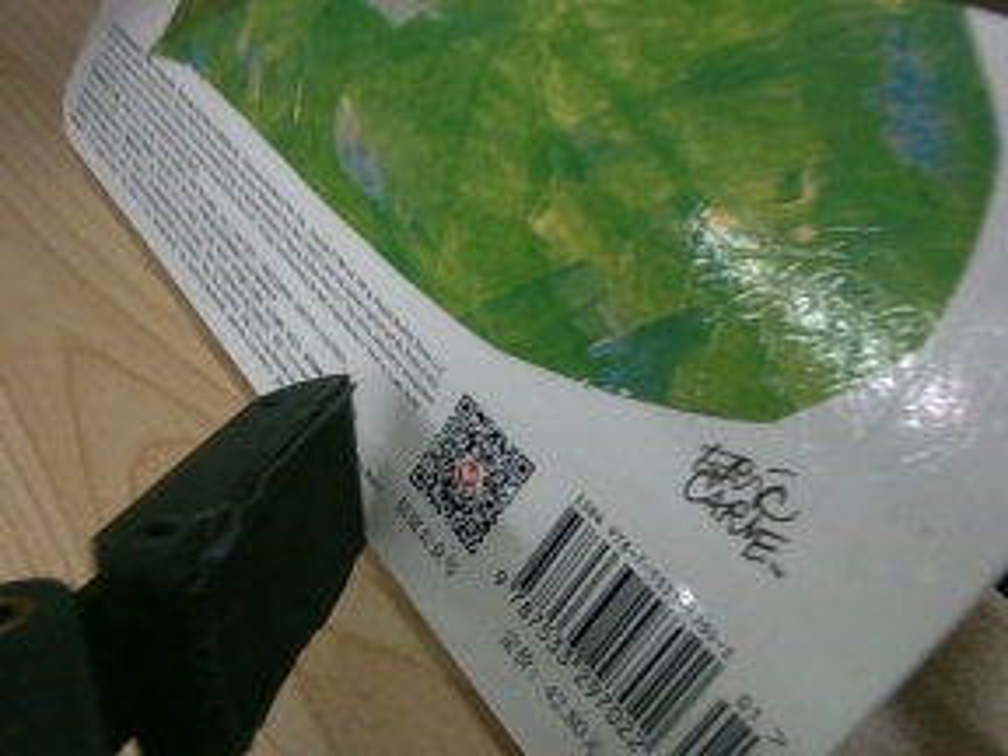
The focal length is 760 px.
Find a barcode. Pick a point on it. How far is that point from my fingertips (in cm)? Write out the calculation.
Where the fingertips would meet: at (659, 408), depth ~ 11.2 cm
Barcode: at (656, 670), depth ~ 7.5 cm
Forward = object depth - fingertip depth = 7.5 - 11.2 = -3.7 cm
Right of the fingertips ~ -0.3 cm
Down from the fingertips ~ 2.4 cm
Straight-line distance = sqrt(forward**2 + right**2 + down**2) = sqrt((-3.7)**2 + (-0.3)**2 + 2.4**2) = 4.4 cm
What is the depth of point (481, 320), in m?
0.092
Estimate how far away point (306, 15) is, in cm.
11.8
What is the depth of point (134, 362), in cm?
13.6
